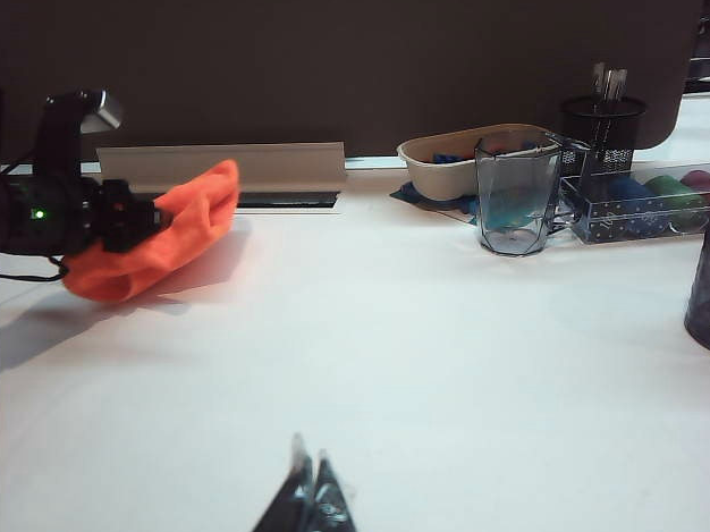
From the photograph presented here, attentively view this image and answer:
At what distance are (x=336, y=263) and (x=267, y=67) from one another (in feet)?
1.063

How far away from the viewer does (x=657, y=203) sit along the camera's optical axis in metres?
0.490

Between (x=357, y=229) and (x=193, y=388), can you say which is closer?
(x=193, y=388)

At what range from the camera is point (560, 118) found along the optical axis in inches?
23.97

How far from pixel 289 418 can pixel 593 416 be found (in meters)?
0.192

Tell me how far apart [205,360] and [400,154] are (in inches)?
12.92

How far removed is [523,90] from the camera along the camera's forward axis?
645mm

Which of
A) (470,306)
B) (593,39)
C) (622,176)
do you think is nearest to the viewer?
(470,306)

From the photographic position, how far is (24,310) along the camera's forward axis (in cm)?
48.7

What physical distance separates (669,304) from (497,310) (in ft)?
0.444

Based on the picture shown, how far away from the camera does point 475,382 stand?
35.4 centimetres

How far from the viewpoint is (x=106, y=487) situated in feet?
1.005

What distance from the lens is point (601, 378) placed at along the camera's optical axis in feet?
1.143

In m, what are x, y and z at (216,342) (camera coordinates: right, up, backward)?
(-0.112, -0.062, -0.420)

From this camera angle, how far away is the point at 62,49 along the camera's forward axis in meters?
0.717

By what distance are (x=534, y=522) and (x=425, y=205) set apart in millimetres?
411

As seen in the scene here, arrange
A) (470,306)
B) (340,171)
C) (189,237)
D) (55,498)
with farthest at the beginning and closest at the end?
(340,171) → (189,237) → (470,306) → (55,498)

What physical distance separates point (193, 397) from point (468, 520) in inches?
7.96

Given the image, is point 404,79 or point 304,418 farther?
point 404,79

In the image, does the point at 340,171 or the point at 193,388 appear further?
the point at 340,171

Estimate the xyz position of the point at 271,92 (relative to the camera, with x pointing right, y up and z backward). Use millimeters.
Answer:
(-112, 234, -699)

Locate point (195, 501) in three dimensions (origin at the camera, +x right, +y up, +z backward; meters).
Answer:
(-0.089, -0.132, -0.293)

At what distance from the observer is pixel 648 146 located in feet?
2.159
